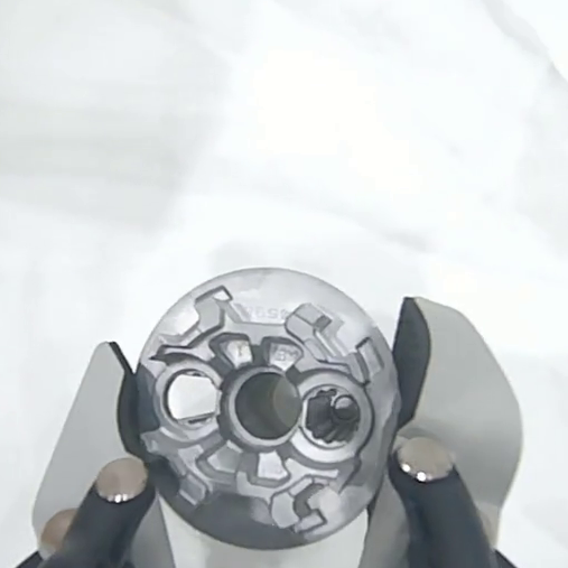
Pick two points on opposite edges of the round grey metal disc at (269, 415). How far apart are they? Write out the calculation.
Physical size ~ 5.6 cm
Edge pixels: (255, 269), (282, 547)
Size in the image = sqrt((282 - 255)**2 + (547 - 269)**2) = 279 px
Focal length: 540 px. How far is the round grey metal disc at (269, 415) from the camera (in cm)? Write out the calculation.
Distance from the camera = focal length * physical size / size in the image = 540 * 5.6 / 279 = 10.8 cm
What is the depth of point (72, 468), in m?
0.094
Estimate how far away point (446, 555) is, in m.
0.074
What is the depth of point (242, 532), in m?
0.109
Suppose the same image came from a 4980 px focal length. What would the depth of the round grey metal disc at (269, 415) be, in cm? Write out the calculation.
Distance from the camera = focal length * physical size / size in the image = 4980 * 5.6 / 279 = 100.0 cm
